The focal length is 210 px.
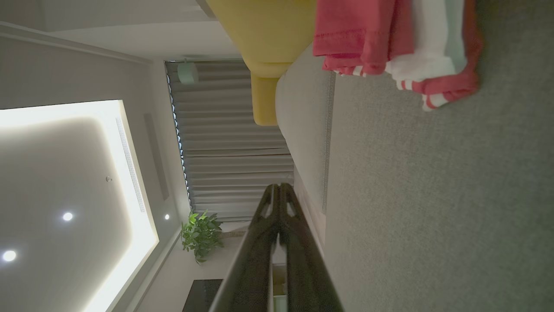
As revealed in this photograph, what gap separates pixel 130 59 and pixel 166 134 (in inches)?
47.27

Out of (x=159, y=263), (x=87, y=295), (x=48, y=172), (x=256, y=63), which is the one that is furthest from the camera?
(x=159, y=263)

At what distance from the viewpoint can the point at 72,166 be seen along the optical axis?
199.8 cm

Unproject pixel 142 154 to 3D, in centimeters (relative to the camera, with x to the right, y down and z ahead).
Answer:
(-196.2, -27.8, 306.8)

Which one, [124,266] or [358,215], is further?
[124,266]

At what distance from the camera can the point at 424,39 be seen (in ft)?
0.379

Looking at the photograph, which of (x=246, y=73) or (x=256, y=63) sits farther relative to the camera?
(x=246, y=73)

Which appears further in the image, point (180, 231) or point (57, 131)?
point (180, 231)

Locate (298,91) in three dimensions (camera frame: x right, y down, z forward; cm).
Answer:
(8.1, -31.7, 82.3)

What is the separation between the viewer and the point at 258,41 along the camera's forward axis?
0.840m

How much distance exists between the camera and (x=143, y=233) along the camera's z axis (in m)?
2.982

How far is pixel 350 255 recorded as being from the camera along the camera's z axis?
28.6 centimetres

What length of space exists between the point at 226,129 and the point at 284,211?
3.699 metres

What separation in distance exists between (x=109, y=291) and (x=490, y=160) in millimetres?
3190

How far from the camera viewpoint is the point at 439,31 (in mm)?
105

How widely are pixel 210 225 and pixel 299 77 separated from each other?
3124 mm

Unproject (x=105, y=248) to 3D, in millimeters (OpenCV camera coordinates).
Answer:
(-1942, 847, 2354)

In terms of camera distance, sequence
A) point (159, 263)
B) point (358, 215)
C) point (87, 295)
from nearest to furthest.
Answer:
1. point (358, 215)
2. point (87, 295)
3. point (159, 263)

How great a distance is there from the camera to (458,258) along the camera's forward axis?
128 millimetres

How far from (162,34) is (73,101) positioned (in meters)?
1.139

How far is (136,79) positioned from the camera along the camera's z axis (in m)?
2.938

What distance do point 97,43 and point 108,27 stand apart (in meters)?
0.669

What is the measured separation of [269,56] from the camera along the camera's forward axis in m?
1.174
